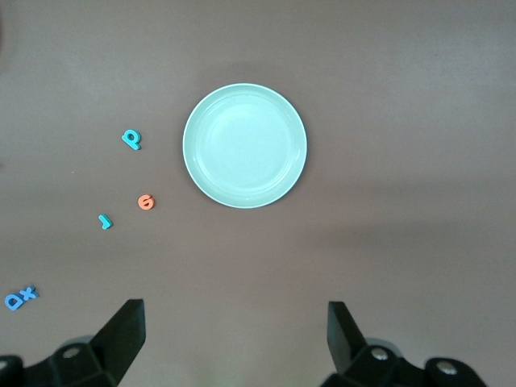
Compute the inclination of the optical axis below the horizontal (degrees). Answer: 77 degrees
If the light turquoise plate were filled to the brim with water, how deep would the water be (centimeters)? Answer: 2.1 cm
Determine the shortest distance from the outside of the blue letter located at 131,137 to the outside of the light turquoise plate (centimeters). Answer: 7.5 cm
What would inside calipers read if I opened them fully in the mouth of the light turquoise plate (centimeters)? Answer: 18.7 cm
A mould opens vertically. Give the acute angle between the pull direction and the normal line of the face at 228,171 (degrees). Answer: 1 degree
